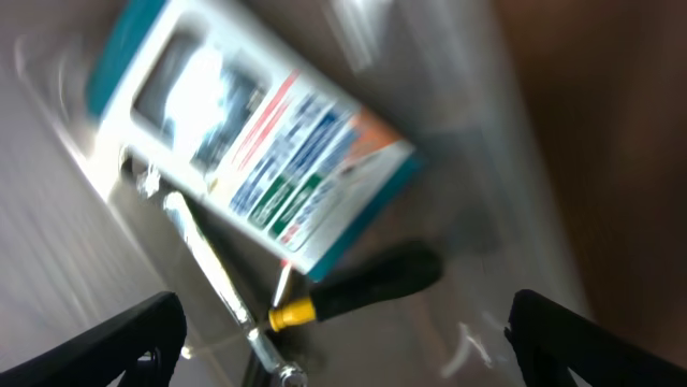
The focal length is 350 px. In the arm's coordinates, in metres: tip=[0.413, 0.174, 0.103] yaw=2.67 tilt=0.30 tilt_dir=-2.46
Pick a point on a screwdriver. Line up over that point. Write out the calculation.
Screwdriver: pixel (399, 273)
Going straight down, the gripper lands at: (321, 240)
Gap right in the picture ≈ 0.049 m
Gap up in the picture ≈ -0.032 m
Picture right, in the arm's axes = (cos(yaw), sin(yaw)) = (cos(2.67), sin(2.67)) = (-0.891, 0.454)
Picture up, in the arm's axes = (-sin(yaw), cos(yaw)) = (-0.454, -0.891)
Move = gap right × picture right + gap up × picture up = 0.049 × (-0.891, 0.454) + (-0.032) × (-0.454, -0.891) = (-0.029, 0.051) m
New position = tip + move = (0.413, 0.174) + (-0.029, 0.051) = (0.384, 0.225) m
Length of the move = √((-0.029)² + 0.051²) = 0.059 m
Lined up before moving (within 0.02 m)? 0.059 ≥ 0.02, so no
